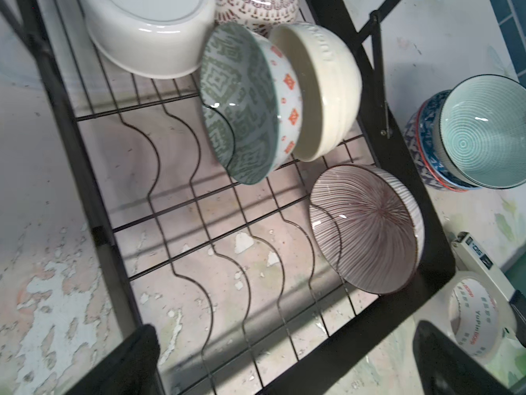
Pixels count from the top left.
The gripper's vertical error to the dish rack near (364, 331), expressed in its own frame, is 133 millimeters down.
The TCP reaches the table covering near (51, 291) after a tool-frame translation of 177 millimeters left, 74 millimeters down and 88 millimeters forward.
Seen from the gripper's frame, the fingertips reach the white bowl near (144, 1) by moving 101 millimeters left, 111 millimeters up and 174 millimeters forward.
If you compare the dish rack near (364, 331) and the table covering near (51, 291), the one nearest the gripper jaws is the dish rack.
